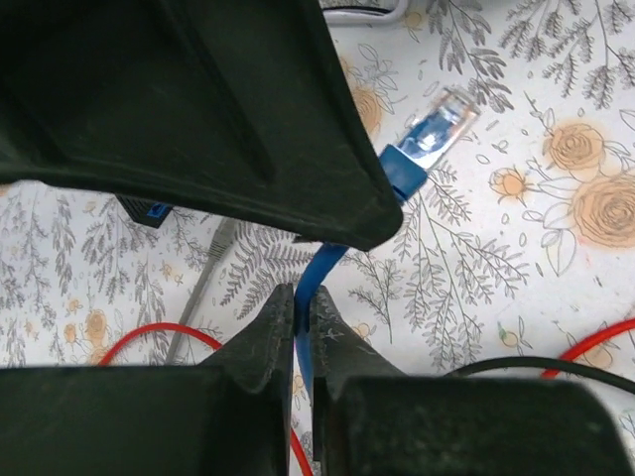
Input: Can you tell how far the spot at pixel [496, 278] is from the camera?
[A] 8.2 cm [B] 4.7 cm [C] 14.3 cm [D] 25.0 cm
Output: D
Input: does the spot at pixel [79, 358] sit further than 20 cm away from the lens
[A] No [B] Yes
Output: B
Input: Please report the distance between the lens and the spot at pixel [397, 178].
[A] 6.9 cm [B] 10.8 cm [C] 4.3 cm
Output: B
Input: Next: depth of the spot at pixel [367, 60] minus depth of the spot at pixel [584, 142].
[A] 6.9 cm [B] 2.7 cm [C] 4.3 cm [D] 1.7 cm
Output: A
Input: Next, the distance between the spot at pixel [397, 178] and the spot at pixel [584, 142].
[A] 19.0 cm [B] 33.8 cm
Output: A
